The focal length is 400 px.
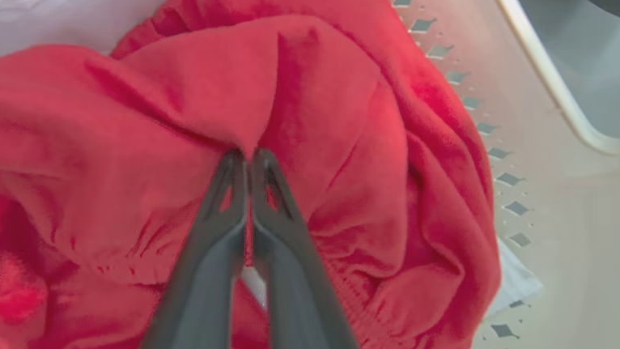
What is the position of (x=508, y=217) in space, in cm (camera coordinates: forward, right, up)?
(18.4, 8.4, -1.8)

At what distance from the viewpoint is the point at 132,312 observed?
0.119 metres

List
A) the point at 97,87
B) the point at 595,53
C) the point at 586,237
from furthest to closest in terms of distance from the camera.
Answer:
the point at 595,53 → the point at 586,237 → the point at 97,87

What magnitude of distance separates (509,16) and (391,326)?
0.370 feet

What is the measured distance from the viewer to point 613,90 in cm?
44.4

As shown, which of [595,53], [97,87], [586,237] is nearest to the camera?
[97,87]

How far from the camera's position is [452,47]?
0.161 m

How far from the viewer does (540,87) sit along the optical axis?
0.155 metres

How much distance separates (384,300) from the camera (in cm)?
13.8

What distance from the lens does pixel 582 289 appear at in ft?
0.544

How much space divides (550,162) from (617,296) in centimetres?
5.3

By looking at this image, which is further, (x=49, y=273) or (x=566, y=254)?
(x=566, y=254)

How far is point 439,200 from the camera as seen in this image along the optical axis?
145 millimetres

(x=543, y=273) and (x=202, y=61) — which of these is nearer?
(x=202, y=61)

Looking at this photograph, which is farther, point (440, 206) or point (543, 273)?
point (543, 273)

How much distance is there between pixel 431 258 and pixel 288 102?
0.248 feet

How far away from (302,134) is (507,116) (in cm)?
9.1

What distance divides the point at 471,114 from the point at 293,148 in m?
0.088

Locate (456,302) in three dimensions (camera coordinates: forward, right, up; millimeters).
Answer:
(148, 50, -45)

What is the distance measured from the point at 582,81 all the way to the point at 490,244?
35.8 cm

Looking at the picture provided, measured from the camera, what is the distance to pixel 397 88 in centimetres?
14.3

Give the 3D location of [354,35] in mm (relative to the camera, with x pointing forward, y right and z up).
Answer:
(139, 15, 48)

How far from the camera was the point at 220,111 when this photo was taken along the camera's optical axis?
0.107 m
